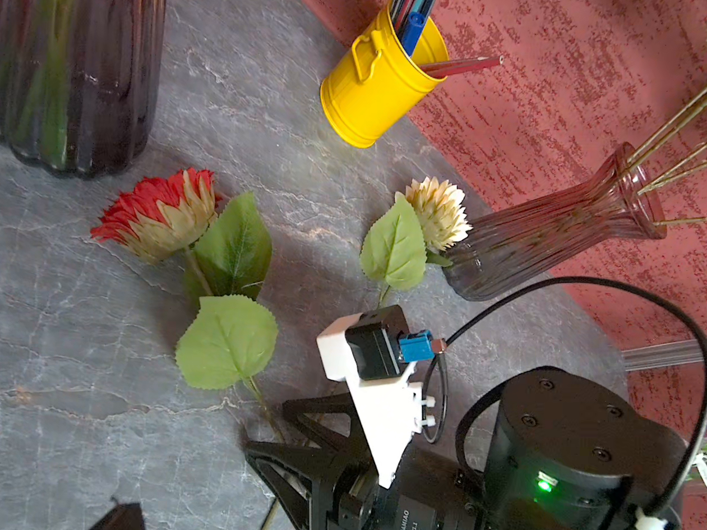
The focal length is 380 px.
how far sideways is the leaf at column 225, row 346 from the tool tip
=> Left: 66 millimeters.
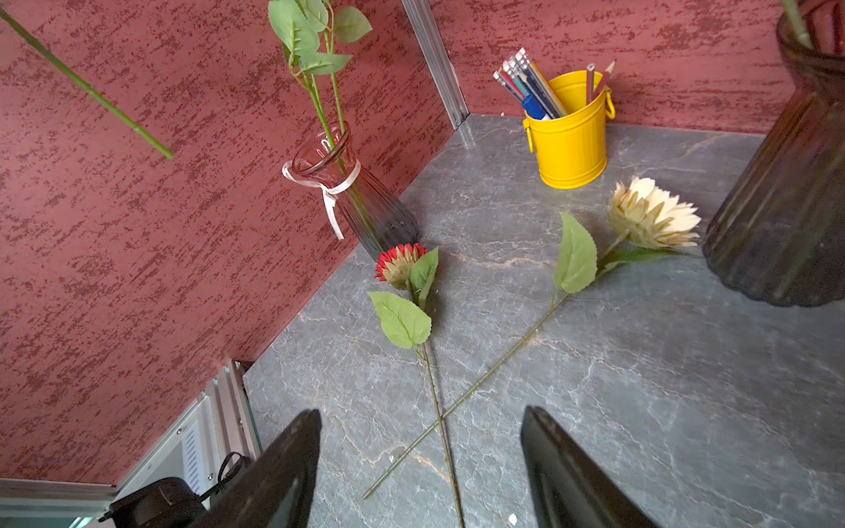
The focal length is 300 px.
how far sideways is the dark flared vase at column 380, row 218 from the tool tip
=> Left: 62 millimeters.
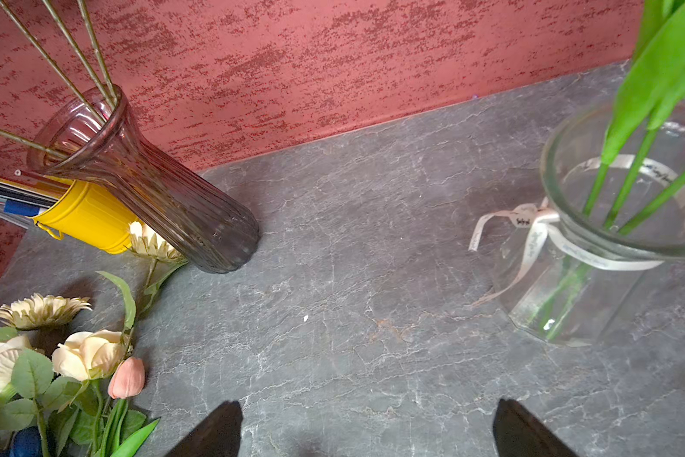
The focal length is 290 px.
how far sideways is the pink tulip from the tool tip
=> Left: 289 millimeters.
